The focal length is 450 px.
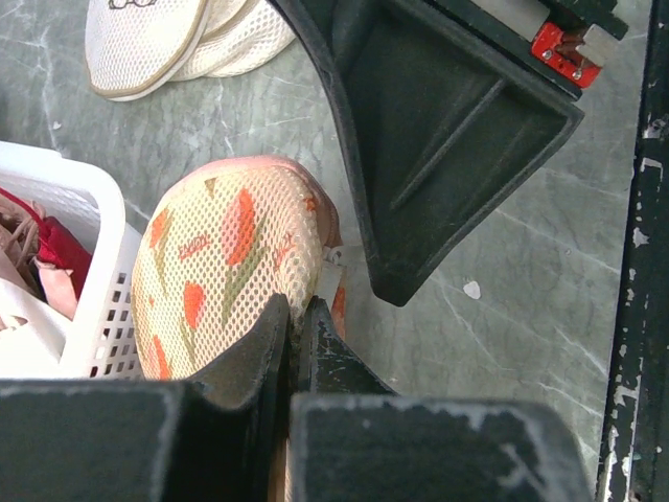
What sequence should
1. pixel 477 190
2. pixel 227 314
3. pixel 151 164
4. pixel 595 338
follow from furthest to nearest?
pixel 151 164
pixel 595 338
pixel 227 314
pixel 477 190

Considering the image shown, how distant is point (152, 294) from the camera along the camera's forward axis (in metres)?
0.197

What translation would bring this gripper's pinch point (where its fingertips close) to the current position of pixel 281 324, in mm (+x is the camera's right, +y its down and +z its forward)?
(-3, 0, -37)

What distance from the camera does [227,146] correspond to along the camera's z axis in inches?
13.28

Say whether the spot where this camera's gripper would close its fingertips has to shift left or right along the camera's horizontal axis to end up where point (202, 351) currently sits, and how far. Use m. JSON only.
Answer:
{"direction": "left", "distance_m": 0.043}

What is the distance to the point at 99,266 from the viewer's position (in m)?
0.216

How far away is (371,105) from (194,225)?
96 millimetres

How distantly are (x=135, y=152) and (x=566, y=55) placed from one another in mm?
338

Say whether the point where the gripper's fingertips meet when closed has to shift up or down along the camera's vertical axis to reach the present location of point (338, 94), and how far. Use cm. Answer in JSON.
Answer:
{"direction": "up", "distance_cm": 5.8}

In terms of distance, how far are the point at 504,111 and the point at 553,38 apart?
2.0cm

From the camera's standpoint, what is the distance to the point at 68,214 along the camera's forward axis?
0.297m

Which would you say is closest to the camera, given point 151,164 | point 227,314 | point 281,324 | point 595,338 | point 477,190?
point 281,324

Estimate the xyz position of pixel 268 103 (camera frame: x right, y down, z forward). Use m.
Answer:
(-0.050, -0.110, 0.335)

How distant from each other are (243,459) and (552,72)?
0.112 m

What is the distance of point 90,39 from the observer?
38.9 centimetres

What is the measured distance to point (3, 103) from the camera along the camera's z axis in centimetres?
43.5

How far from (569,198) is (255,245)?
0.187m

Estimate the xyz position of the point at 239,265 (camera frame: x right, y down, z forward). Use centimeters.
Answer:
(-3.5, 0.5, 16.8)

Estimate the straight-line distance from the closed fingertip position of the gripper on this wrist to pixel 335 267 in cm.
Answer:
1.9

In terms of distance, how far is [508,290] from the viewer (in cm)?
25.6

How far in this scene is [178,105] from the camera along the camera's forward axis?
0.362 m

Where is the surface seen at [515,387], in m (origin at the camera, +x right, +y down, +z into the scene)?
(0.098, 0.074, 0.244)

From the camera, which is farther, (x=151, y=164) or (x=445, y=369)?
(x=151, y=164)

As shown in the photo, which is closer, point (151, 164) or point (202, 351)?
point (202, 351)

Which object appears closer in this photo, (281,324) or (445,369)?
(281,324)

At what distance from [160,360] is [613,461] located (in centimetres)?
22.2

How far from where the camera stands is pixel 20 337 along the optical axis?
248 millimetres
